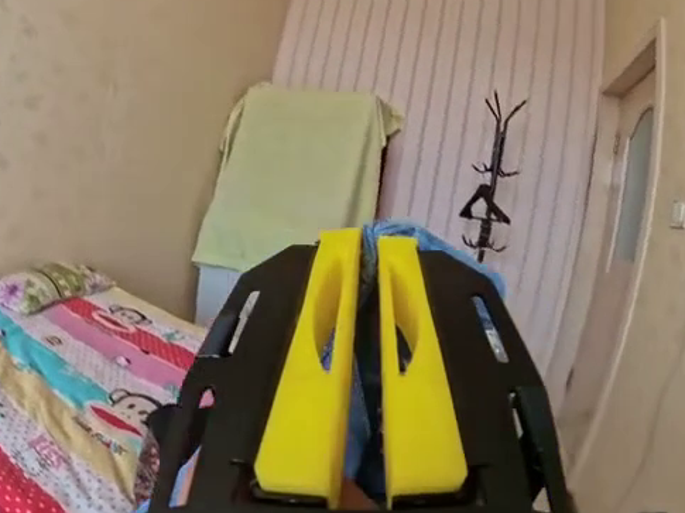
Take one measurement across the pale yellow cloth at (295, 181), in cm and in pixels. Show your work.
True size: about 99.9 cm
Edges: (222, 163), (376, 202)
Size in pixels = sqrt((376 - 222)^2 + (202 - 163)^2) = 159 px
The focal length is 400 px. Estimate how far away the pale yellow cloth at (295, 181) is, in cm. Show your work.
Depth = focal length * true size / size in pixels = 400 * 99.9 / 159 = 251.3 cm
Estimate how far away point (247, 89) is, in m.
2.55
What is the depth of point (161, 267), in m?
2.11
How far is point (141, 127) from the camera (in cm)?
181.7
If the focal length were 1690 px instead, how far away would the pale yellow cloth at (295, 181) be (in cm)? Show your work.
Depth = focal length * true size / size in pixels = 1690 * 99.9 / 159 = 1061.8 cm
